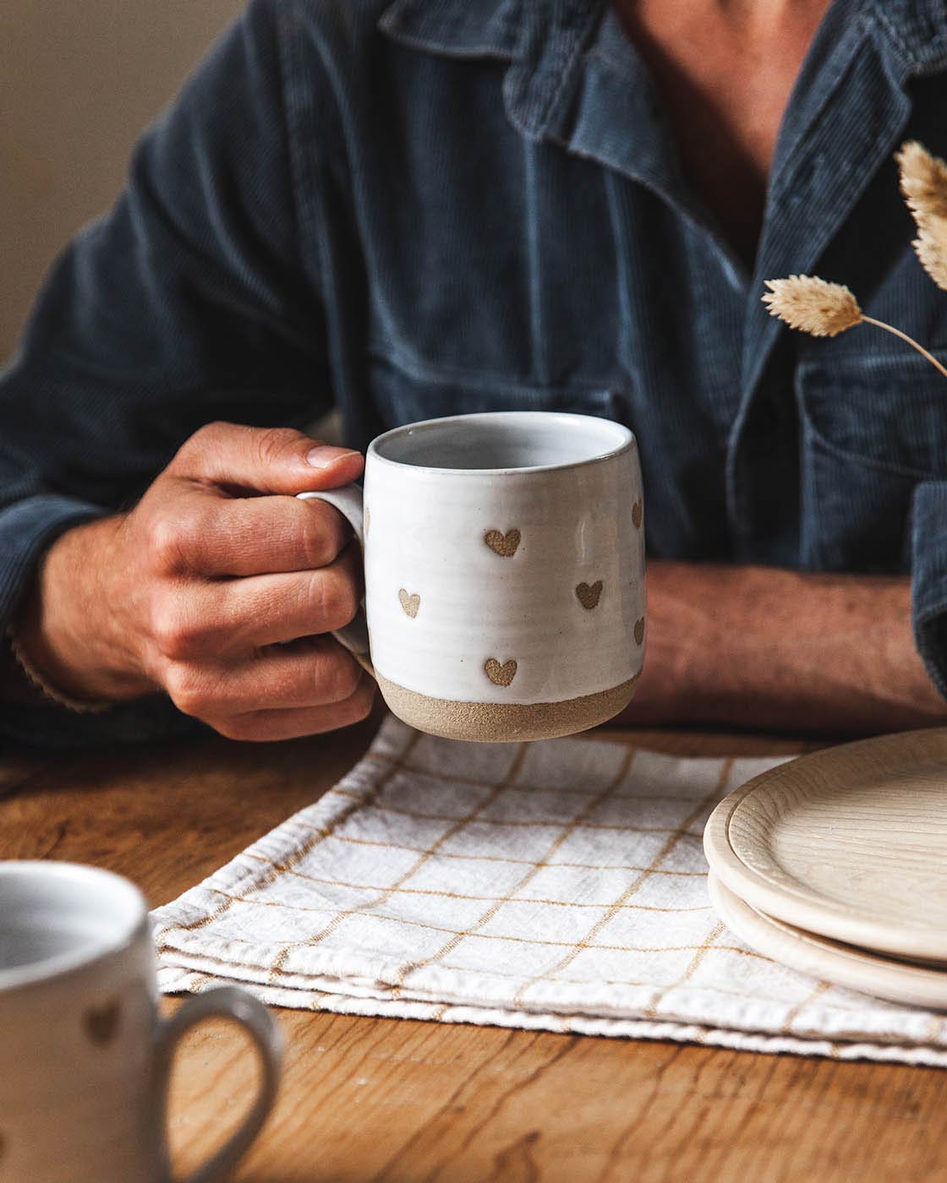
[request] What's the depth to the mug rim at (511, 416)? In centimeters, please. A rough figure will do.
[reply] roughly 67 cm
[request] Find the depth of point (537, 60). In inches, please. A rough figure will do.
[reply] roughly 36 in
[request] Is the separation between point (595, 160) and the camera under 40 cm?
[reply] nope
